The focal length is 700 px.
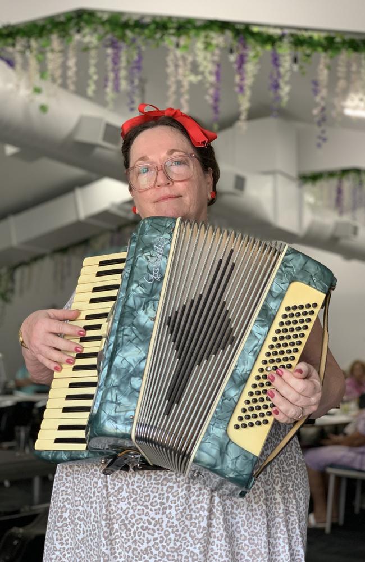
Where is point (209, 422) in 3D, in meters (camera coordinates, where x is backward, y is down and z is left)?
(-1.48, 0.30, -0.06)

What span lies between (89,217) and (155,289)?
9094 millimetres

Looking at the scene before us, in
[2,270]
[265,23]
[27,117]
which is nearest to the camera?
[265,23]

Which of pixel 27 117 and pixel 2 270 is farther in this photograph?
pixel 2 270

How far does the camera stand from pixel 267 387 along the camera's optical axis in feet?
4.87

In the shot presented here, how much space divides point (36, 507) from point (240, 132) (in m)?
6.15

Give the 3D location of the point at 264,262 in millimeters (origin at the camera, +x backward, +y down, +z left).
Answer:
(-1547, -40, -181)

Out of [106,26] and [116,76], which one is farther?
[116,76]

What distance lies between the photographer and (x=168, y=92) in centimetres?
798

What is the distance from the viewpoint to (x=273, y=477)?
1728 mm

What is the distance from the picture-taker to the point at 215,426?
1472mm

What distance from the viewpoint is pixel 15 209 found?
1157 centimetres

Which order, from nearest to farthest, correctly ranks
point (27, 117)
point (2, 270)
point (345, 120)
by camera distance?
point (27, 117) < point (345, 120) < point (2, 270)

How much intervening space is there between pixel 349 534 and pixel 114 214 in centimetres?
610

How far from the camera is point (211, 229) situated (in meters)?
1.59

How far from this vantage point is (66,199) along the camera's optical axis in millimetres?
10820

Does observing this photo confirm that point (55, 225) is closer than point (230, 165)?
No

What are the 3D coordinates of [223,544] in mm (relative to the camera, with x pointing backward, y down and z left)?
(-1582, 598, -94)

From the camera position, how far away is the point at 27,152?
6770mm

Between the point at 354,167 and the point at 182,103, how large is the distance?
11.8 feet

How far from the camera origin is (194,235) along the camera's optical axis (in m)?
1.59

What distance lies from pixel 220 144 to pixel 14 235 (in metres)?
4.03

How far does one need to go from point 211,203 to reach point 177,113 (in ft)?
0.95
